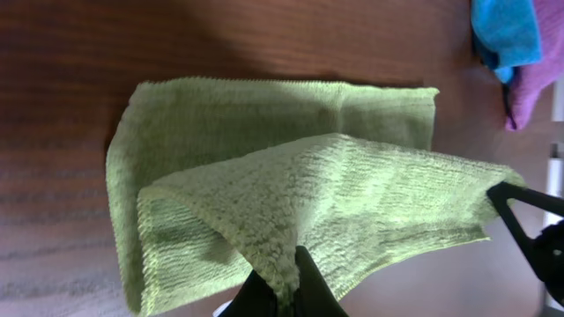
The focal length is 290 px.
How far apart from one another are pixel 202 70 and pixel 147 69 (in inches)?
1.13

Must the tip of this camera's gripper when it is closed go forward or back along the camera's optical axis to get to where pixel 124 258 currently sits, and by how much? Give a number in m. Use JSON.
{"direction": "forward", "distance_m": 0.041}

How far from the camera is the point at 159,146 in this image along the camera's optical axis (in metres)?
0.15

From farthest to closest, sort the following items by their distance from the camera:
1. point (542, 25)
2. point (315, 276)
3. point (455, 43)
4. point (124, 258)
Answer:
1. point (542, 25)
2. point (455, 43)
3. point (124, 258)
4. point (315, 276)

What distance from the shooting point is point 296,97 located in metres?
0.20

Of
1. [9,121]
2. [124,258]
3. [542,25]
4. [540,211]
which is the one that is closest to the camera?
[9,121]

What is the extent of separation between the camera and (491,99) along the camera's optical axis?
1.410 feet

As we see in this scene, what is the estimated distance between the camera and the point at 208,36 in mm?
161

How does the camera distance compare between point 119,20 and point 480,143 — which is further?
point 480,143

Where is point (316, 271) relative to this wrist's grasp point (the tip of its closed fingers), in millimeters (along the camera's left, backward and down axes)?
(-9, 22, -5)

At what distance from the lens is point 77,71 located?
0.13 metres

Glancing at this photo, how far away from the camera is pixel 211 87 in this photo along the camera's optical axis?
16.2 centimetres

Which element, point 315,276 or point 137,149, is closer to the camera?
point 315,276

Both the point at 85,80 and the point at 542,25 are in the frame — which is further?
the point at 542,25

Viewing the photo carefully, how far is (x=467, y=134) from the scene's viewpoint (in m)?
0.39

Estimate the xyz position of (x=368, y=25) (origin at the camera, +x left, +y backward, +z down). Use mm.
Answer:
(-73, -245, -115)

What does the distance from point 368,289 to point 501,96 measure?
1.300 ft

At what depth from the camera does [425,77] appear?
0.31 metres

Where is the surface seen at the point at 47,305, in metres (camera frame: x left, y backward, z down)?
(0.106, -0.127, 0.065)

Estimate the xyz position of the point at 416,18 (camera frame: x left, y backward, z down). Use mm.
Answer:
(-134, -289, -144)

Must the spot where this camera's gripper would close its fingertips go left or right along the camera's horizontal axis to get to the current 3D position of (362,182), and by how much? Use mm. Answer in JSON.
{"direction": "right", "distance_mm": 56}

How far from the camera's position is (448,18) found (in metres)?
0.33

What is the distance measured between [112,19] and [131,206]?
8.9 centimetres

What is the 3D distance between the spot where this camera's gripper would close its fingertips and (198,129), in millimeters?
93

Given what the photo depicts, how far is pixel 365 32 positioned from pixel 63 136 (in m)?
0.23

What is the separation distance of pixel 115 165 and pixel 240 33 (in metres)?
0.10

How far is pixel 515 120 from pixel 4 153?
60.4 centimetres
